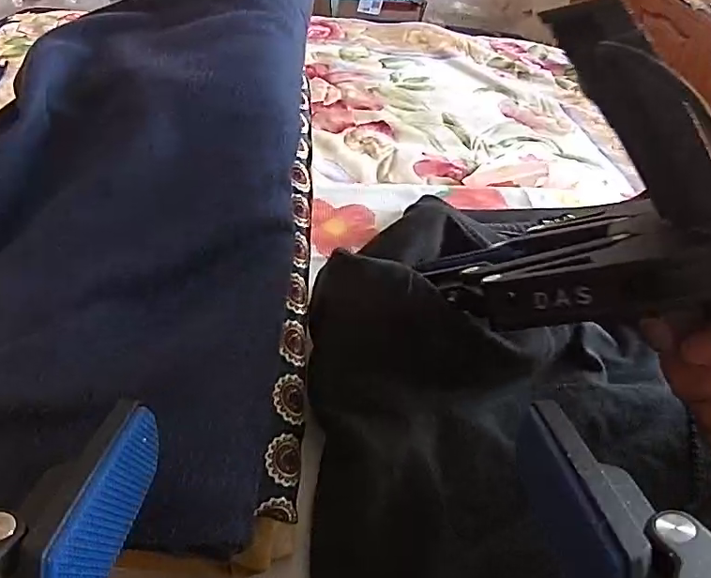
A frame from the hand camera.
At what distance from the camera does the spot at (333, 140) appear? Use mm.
Estimated at 848mm.
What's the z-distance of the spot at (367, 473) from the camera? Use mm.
Somewhere near 204mm.
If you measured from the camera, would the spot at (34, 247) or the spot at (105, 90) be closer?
That would be the spot at (34, 247).
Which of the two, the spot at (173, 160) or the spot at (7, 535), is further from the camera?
The spot at (173, 160) lies farther out.
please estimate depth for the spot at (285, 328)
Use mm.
The camera is 179mm from the spot at (285, 328).
